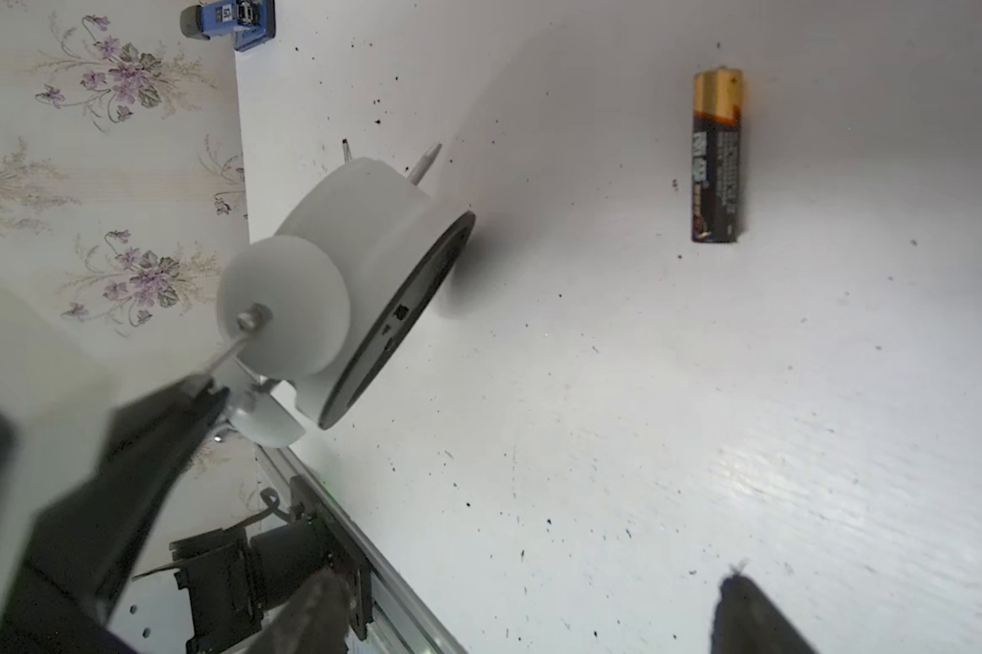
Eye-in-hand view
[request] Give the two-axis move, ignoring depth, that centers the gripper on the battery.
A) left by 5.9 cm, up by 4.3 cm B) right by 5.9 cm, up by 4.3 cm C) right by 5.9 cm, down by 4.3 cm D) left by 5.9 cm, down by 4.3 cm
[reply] B
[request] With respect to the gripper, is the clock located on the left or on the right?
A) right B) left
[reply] B
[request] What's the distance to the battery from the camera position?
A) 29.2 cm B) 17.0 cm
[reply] B
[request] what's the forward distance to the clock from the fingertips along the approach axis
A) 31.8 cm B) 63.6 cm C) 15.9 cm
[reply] C
